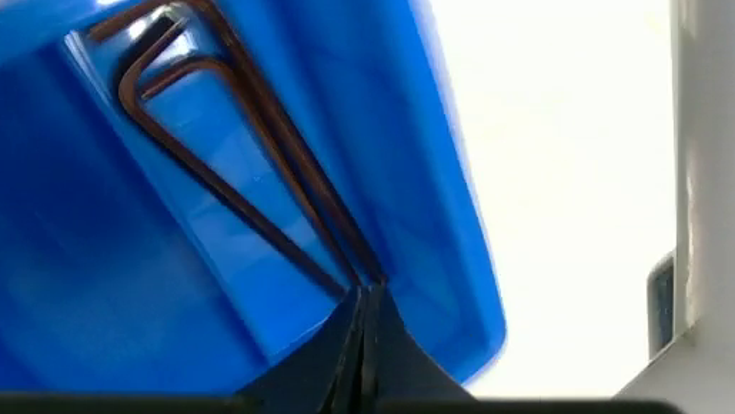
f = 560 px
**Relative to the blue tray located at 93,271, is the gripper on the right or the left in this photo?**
Right

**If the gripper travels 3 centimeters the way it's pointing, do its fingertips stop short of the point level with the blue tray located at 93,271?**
Yes

